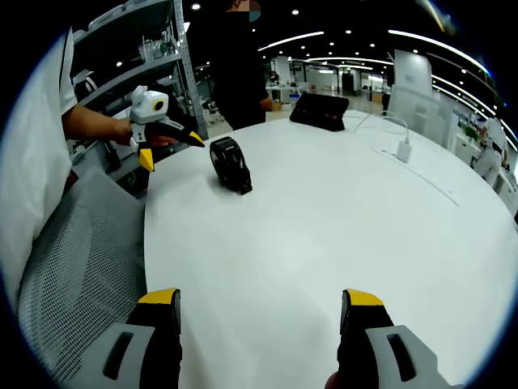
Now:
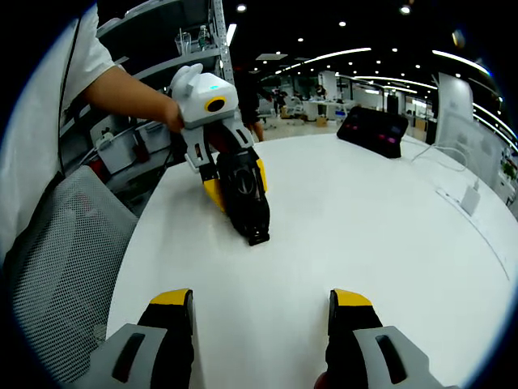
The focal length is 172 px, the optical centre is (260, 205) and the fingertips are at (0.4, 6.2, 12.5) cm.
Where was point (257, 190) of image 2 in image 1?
[244, 160]
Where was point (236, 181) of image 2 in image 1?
[228, 156]
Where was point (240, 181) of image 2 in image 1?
[231, 155]
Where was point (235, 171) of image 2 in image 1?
[227, 149]
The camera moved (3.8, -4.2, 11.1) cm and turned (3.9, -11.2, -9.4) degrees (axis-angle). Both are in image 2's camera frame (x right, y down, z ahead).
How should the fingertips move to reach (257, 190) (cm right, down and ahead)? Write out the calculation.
Same point in image 1: (244, 160)
Lens distortion: too large to triangulate
Depth ≈ 19.5 cm
Right of the camera = (x - centre x) * depth / focal length = (257 - 260) * 19.5 / 172 = -0.3 cm
Down from the camera = (y - centre y) * depth / focal length = (190 - 205) * 19.5 / 172 = -1.7 cm
Offset = (right, down, depth) - fingertips = (-0.3, -1.7, 19.5) - (0.4, 6.2, 12.5) = (-0.7, -7.9, 7.0) cm
Between the fingers? no
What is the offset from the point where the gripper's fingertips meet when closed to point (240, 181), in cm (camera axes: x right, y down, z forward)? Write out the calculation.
Same point in image 1: (231, 155)
Lens distortion: too large to triangulate
Depth ≈ 18.9 cm
Right of the camera = (x - centre x) * depth / focal length = (240 - 260) * 18.9 / 172 = -2.2 cm
Down from the camera = (y - centre y) * depth / focal length = (181 - 205) * 18.9 / 172 = -2.6 cm
Offset = (right, down, depth) - fingertips = (-2.2, -2.6, 18.9) - (0.4, 6.2, 12.5) = (-2.6, -8.8, 6.4) cm
Between the fingers? no
